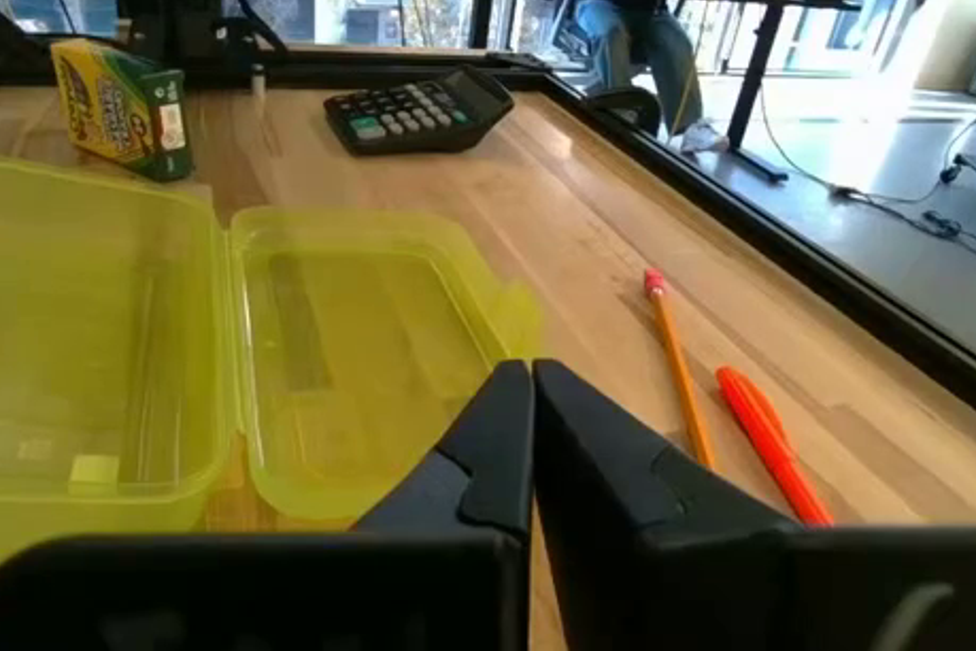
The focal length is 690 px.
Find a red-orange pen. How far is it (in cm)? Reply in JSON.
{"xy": [749, 405], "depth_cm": 32.8}
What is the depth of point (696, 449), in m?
0.31
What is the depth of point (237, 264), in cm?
38.7
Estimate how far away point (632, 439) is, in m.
0.08
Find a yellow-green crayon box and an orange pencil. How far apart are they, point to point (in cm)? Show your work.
Yellow-green crayon box: pixel (122, 94), depth ≈ 45.8 cm
Orange pencil: pixel (655, 286), depth ≈ 42.2 cm
Offset in the image plane ≈ 36.8 cm
Depth offset = 45.8 - 42.2 = 3.6 cm
Straight-line distance = √(offset in the image plane² + depth offset²) = √(36.8² + 3.6²) = 37.0 cm
